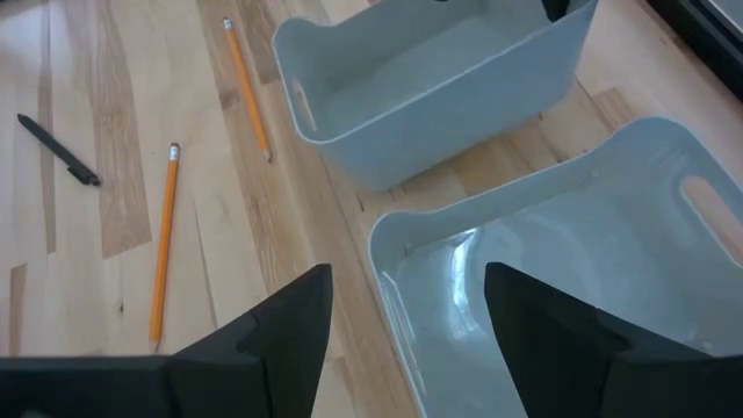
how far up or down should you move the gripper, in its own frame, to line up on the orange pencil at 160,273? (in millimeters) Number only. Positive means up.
-101
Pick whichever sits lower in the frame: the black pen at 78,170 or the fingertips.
The fingertips
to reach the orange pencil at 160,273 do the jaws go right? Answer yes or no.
No
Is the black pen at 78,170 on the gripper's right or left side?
left
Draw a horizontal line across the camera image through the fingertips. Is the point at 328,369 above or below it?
Below
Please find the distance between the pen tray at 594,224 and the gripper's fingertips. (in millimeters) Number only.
225
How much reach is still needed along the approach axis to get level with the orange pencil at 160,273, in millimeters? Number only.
176
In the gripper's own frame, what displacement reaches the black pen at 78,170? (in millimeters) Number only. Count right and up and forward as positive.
[-291, -32, 251]
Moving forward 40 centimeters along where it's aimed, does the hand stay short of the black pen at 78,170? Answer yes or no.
No
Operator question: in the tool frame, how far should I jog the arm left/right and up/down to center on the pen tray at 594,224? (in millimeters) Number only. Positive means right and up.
[152, -49]
